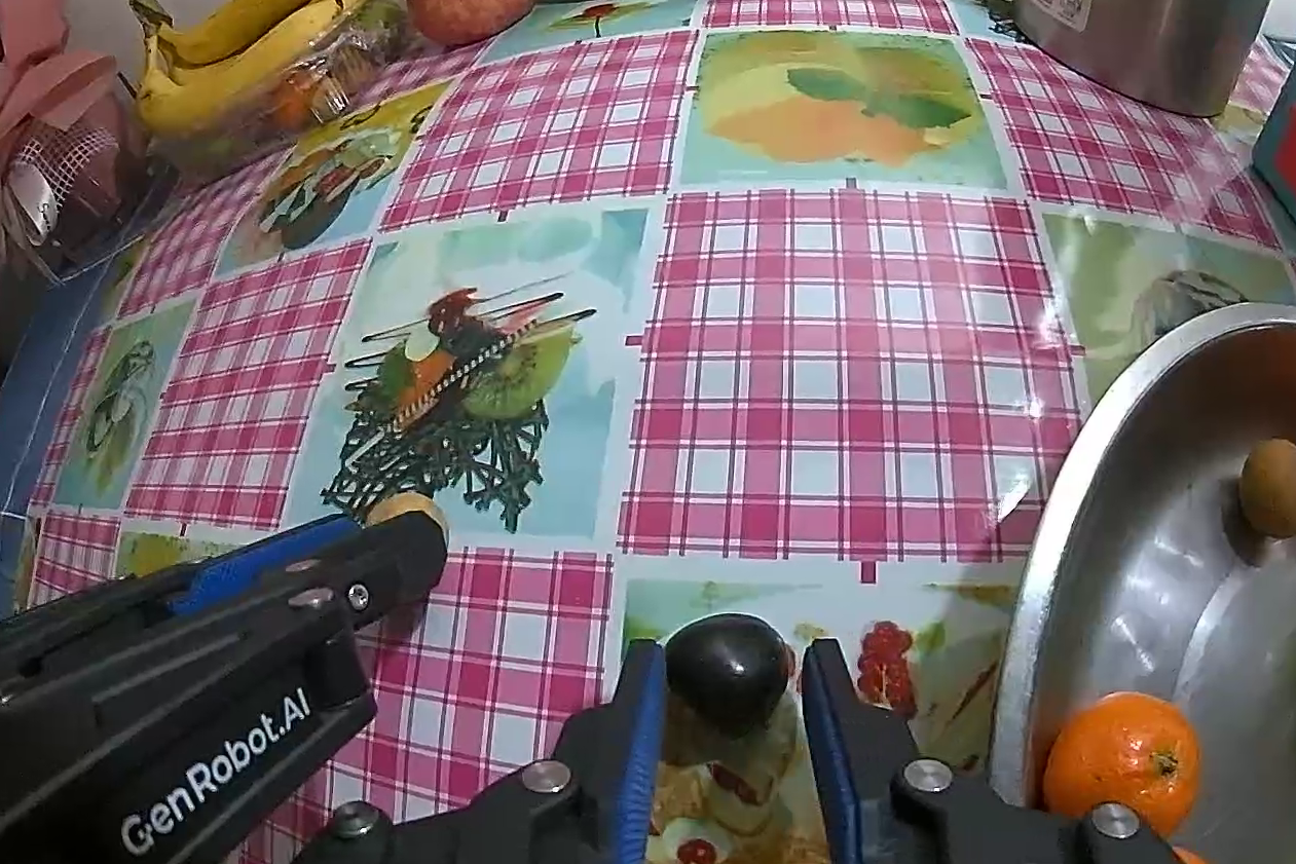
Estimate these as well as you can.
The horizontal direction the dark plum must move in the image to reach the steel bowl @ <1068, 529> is right.
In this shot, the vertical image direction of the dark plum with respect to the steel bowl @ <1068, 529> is down.
